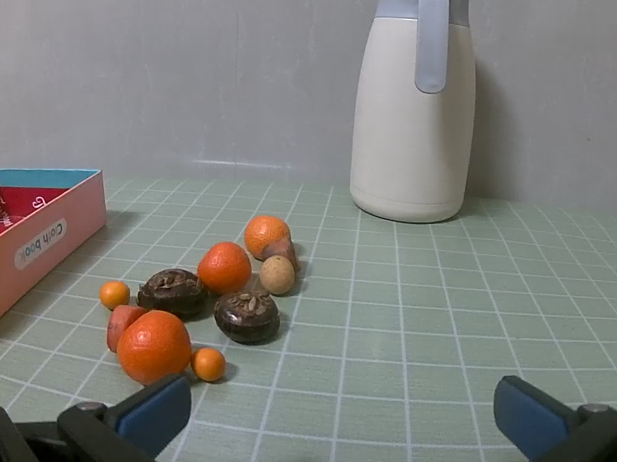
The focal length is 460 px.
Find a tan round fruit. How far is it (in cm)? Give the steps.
Pixel: (277, 274)
Opposite edges: (264, 261), (290, 288)
Size in pixels = sqrt((290 - 264)^2 + (288 - 261)^2) = 37 px
Real size: about 2.7 cm
Depth = focal length * real size / size in pixels = 460 * 2.7 / 37 = 33.6 cm
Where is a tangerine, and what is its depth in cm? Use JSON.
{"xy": [154, 347], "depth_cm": 22.5}
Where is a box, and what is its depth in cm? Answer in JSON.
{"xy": [4, 217], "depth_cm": 42.4}
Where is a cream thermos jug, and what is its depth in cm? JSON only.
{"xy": [413, 126], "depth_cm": 43.1}
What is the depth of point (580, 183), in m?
0.57
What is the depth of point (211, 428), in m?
0.22
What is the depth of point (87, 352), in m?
0.26
